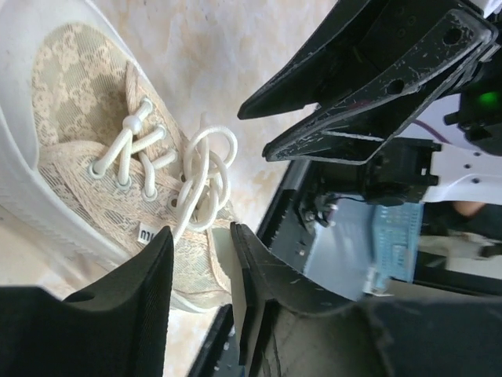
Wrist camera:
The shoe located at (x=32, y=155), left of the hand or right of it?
left

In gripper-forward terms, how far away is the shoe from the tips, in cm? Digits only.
2.0

